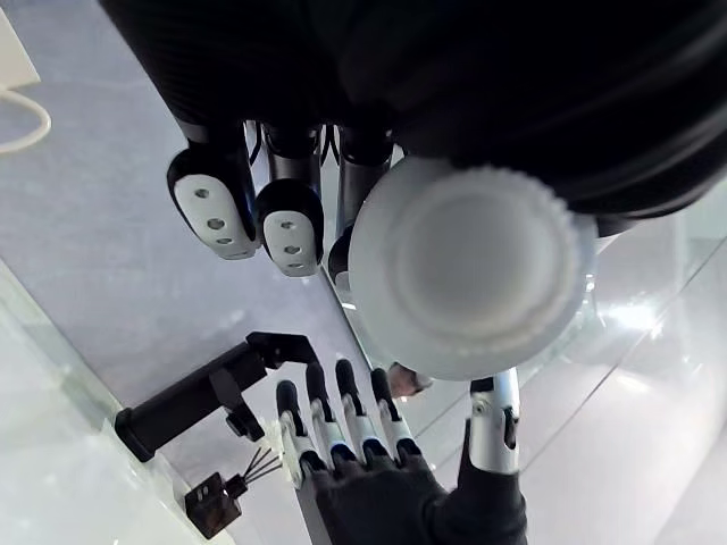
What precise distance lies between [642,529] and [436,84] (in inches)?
54.11

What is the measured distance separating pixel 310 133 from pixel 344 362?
0.725ft

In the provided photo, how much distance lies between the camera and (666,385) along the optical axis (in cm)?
96.2

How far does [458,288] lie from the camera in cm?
7.1

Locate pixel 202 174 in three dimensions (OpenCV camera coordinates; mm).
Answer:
(-44, -28, 88)

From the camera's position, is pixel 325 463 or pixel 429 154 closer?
pixel 429 154

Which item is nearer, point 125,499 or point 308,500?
point 308,500

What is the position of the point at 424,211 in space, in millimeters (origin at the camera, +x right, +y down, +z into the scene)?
(10, -14, 66)

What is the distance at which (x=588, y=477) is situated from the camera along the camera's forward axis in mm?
851

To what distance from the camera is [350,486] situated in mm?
184

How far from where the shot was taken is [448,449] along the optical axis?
0.683 meters

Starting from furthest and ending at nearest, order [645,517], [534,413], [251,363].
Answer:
1. [645,517]
2. [534,413]
3. [251,363]

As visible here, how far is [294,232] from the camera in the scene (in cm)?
10.4

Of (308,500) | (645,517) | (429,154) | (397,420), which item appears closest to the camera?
(429,154)

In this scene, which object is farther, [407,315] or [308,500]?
[308,500]

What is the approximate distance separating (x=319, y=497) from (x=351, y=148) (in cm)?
17.6

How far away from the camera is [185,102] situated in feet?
0.228

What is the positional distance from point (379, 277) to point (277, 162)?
0.050 meters

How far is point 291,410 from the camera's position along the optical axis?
0.223 m

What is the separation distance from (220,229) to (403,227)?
0.219ft

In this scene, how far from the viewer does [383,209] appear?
0.231ft

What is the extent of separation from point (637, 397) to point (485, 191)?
1.151 m

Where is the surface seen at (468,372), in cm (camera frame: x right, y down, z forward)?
(2.2, 2.1, 7.9)
